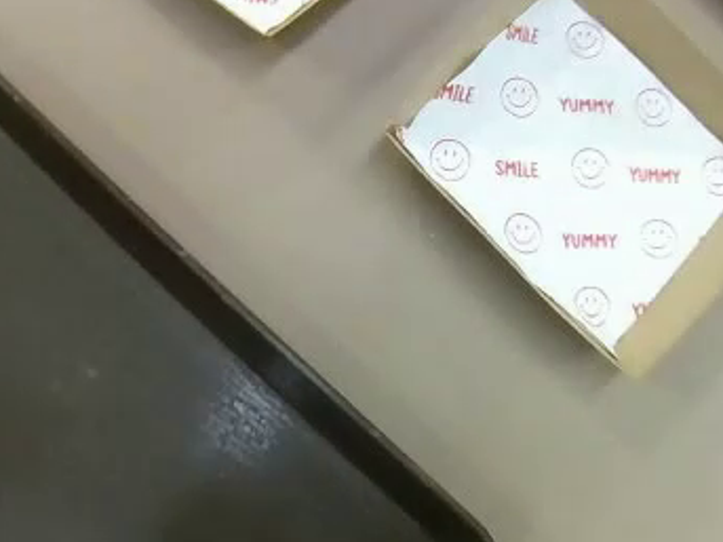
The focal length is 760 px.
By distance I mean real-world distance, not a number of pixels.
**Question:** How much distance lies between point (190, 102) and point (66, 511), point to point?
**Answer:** Roughly 7.2 inches.

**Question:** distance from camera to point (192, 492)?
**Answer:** 11.9 inches.

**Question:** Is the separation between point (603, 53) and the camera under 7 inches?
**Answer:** nope

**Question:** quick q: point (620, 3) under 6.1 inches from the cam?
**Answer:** nope

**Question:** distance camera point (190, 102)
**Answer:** It's about 12.5 inches away.

